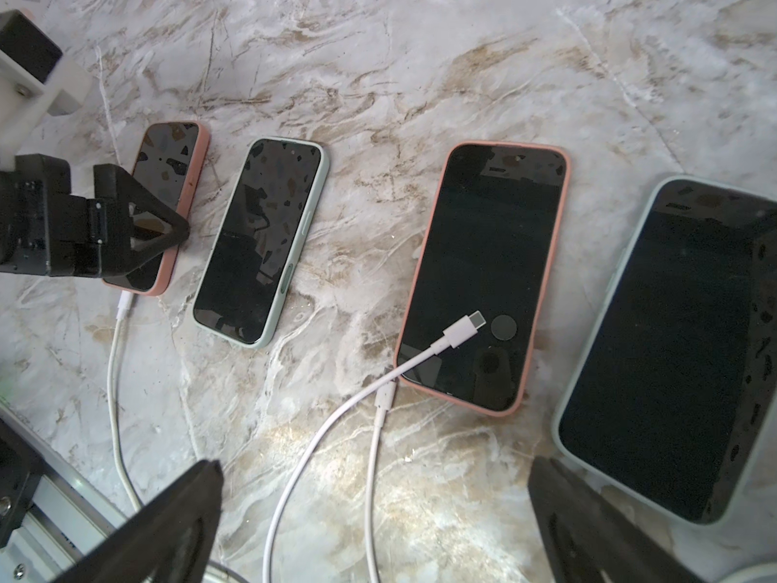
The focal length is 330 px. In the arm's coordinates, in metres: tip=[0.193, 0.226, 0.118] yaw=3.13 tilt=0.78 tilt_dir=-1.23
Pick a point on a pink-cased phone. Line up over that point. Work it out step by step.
Pink-cased phone: at (508, 144)
Where the gripper would land: (439, 428)
Error right in the image ≈ 0.051 m
Error up in the image ≈ 0.158 m
Image right, in the arm's axes = (cos(yaw), sin(yaw)) = (cos(3.13), sin(3.13)) = (-1.000, 0.012)
Image up, in the arm's axes = (-sin(yaw), cos(yaw)) = (-0.012, -1.000)
Move = error right * image right + error up * image up = 0.051 * (-1.000, 0.012) + 0.158 * (-0.012, -1.000) = (-0.053, -0.157) m
Goal = tip + move = (0.193, 0.226) + (-0.053, -0.157) = (0.140, 0.069) m
Length of the move = sqrt((-0.053)^2 + (-0.157)^2) = 0.166 m
Lined up before moving (within 0.02 m)? 0.166 >= 0.02, so no
